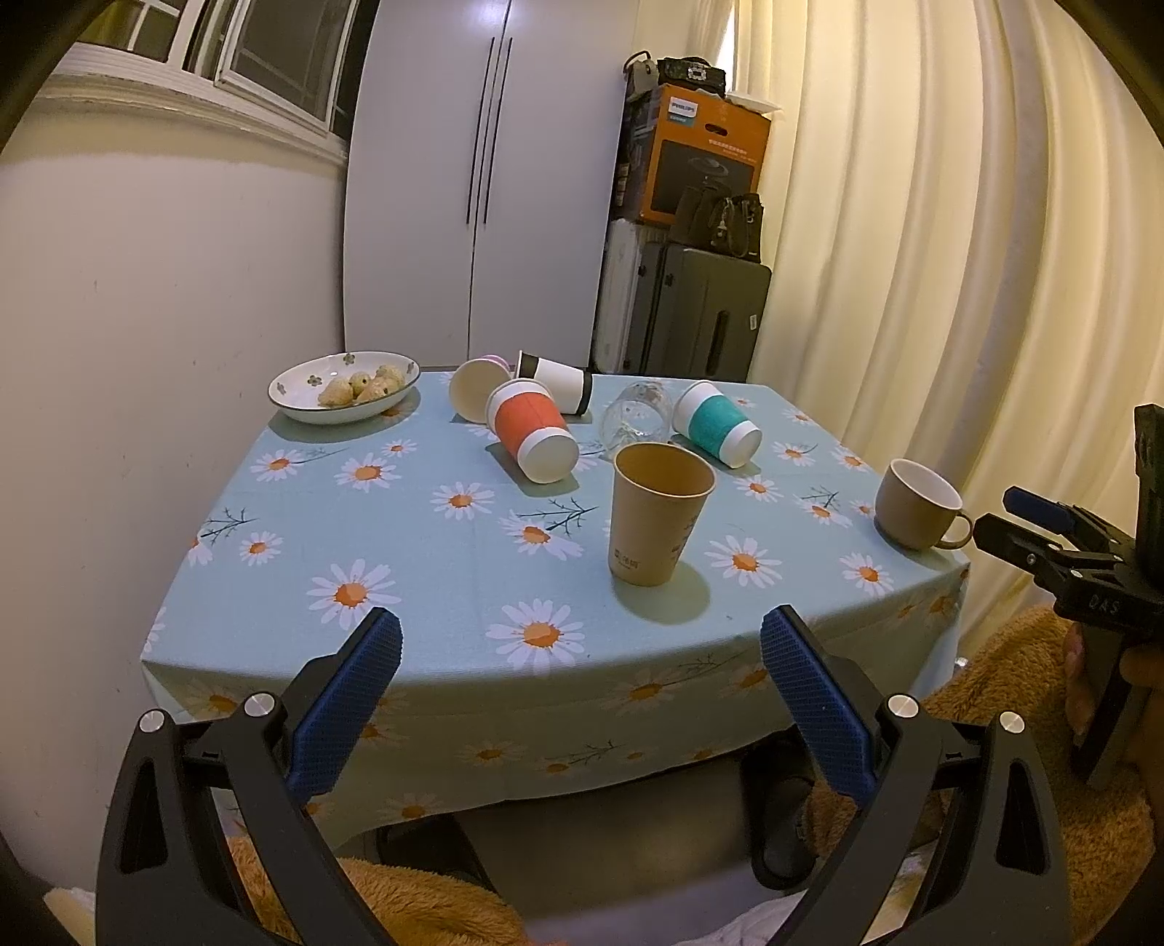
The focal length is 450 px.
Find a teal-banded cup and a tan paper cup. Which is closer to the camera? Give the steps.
Teal-banded cup: pixel (709, 418), depth ≈ 48.6 cm
Tan paper cup: pixel (664, 477), depth ≈ 32.7 cm
Depths: 32.7 < 48.6
Closer: tan paper cup
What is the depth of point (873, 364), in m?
0.989
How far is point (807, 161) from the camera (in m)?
1.021
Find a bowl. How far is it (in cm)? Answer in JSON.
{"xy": [292, 392], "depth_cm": 49.6}
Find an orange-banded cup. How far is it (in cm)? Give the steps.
Pixel: (523, 415)
Opposite edges: (504, 446), (561, 415)
Apparent span = sqrt((561 - 504)^2 + (446 - 415)^2) = 65 px
Actual span ≈ 6.0 cm
Depth = focal length * actual span / apparent span = 450 * 6.0 / 65 = 41.5 cm
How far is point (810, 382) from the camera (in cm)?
124.7
